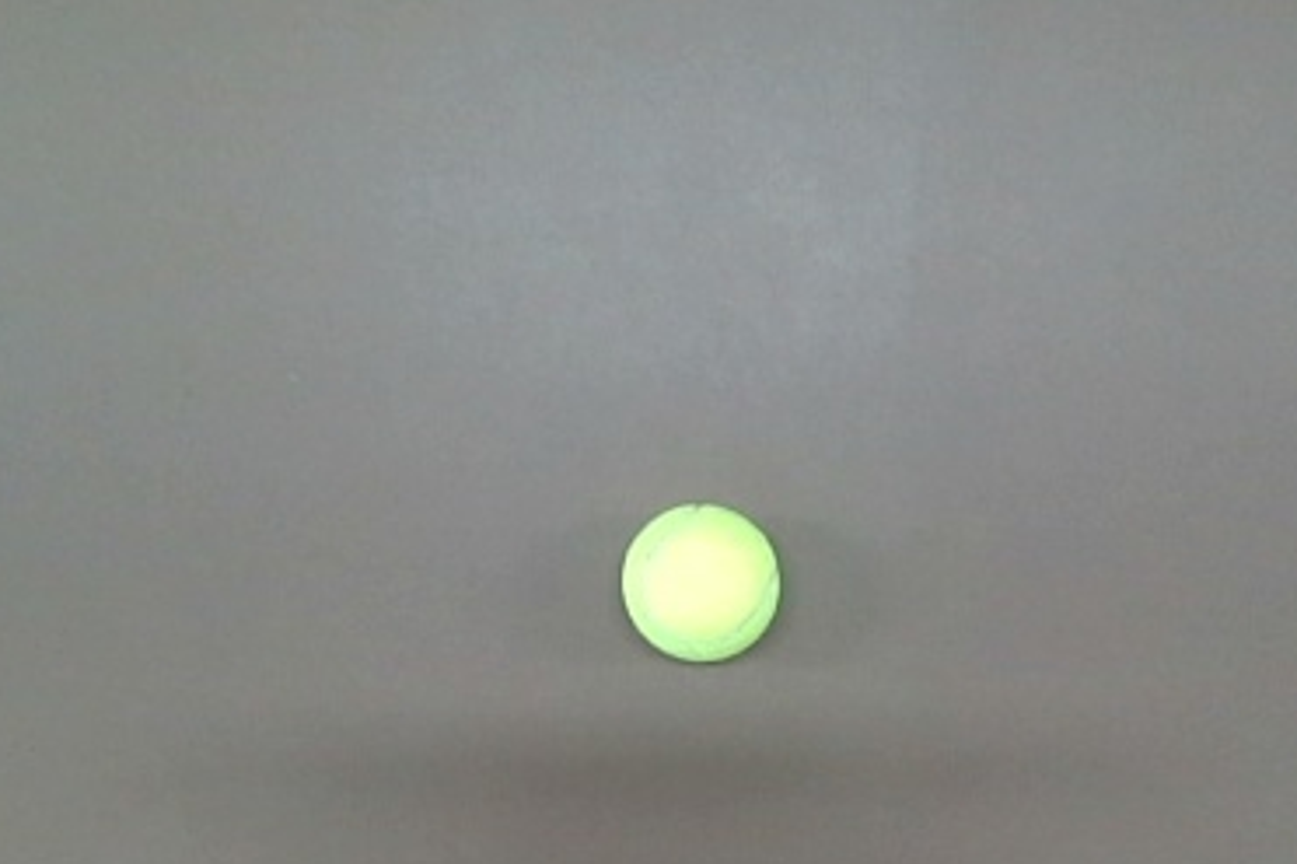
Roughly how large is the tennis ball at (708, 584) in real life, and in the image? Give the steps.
Actual size: about 6.6 cm
Endpoints: (620, 584), (781, 584)
Size in the image = 781 - 620 = 161 px
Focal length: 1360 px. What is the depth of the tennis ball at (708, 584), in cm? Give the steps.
Distance = focal length * actual size / size in the image = 1360 * 6.6 / 161 = 55.8 cm
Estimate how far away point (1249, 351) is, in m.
0.587
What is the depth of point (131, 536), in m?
0.597
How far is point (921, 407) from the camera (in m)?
0.591
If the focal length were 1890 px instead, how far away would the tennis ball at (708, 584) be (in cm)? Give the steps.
Distance = focal length * actual size / size in the image = 1890 * 6.6 / 161 = 77.5 cm
